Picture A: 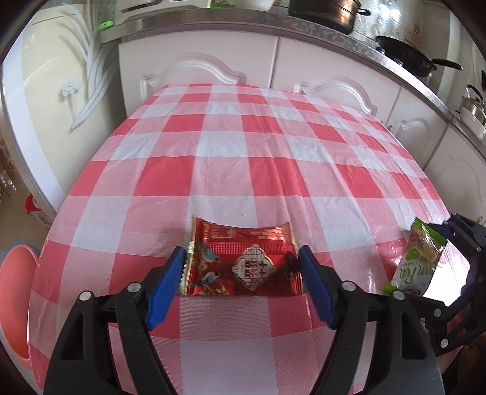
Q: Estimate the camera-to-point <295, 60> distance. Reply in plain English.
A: Looks like 346 millimetres.
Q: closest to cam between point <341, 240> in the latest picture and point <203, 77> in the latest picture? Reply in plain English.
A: Closer: point <341, 240> in the latest picture
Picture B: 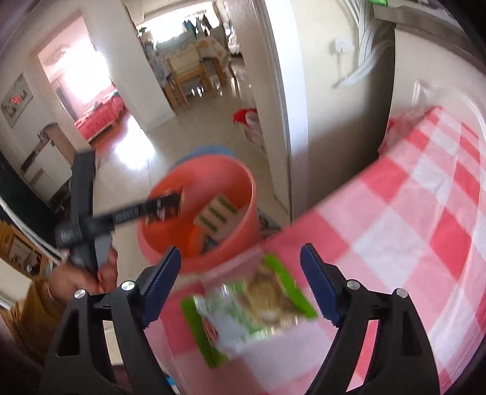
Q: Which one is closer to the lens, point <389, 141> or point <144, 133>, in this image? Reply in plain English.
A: The nearer one is point <389, 141>.
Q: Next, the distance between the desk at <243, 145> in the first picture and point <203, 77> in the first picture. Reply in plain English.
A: Close to 305 millimetres.
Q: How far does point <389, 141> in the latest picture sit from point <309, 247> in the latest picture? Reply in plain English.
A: Estimated: 483 millimetres.
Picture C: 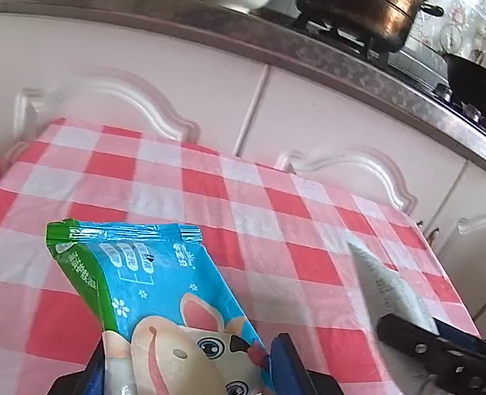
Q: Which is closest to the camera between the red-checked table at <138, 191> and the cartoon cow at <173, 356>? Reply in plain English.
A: The cartoon cow is in front.
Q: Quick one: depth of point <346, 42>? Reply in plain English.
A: 650 millimetres from the camera.
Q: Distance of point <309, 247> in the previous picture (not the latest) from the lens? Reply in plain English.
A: Looks like 100 millimetres.
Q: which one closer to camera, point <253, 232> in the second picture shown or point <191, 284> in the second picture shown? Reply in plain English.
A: Pretty sure it's point <191, 284> in the second picture shown.
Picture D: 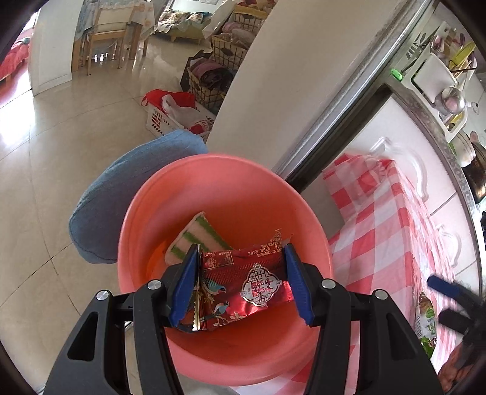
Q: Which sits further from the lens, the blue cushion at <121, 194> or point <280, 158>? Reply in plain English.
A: Point <280, 158> is deeper.
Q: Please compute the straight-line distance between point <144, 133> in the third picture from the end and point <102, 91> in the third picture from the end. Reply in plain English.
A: Approximately 2959 millimetres.
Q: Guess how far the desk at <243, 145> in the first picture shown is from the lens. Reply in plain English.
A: I'd say 214 millimetres.
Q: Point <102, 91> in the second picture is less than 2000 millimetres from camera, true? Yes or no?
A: No.
